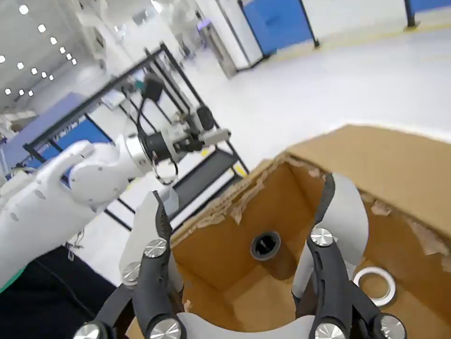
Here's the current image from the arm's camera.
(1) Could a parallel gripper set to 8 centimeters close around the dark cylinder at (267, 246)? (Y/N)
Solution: Y
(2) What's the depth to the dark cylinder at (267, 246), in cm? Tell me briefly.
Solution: The distance from the camera to the dark cylinder at (267, 246) is 34.9 centimeters.
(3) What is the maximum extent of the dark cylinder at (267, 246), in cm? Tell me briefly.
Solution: Along its longest axis, the dark cylinder at (267, 246) measures 8.3 centimeters.
